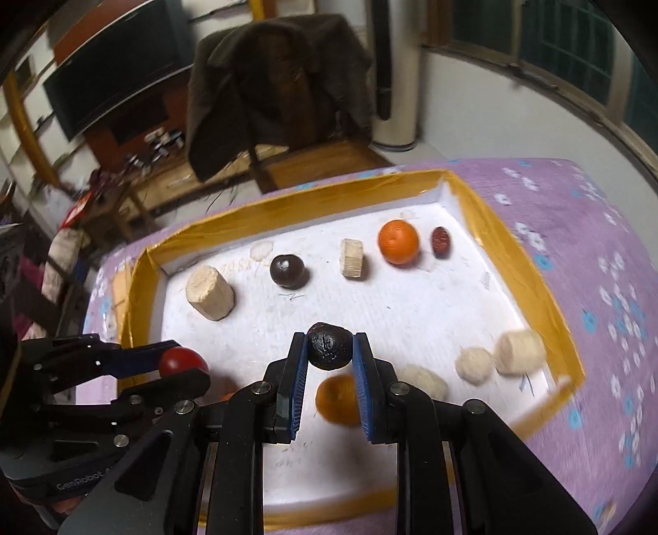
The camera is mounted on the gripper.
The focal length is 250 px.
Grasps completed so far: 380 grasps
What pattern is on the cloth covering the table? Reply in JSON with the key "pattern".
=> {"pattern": "floral"}
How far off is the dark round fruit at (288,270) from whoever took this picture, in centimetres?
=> 18.8
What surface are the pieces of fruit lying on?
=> A white board with yellow edges
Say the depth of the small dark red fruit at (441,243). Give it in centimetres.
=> 19.7
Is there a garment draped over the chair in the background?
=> Yes, a dark one.
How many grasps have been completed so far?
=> So far, 380 grasps have been completed.
